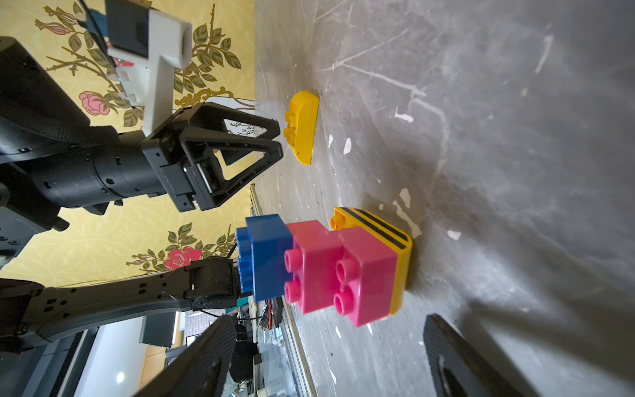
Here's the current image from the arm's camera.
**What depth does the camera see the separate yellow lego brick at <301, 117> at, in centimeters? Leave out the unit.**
21.0

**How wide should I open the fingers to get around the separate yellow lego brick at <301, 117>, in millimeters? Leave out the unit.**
26

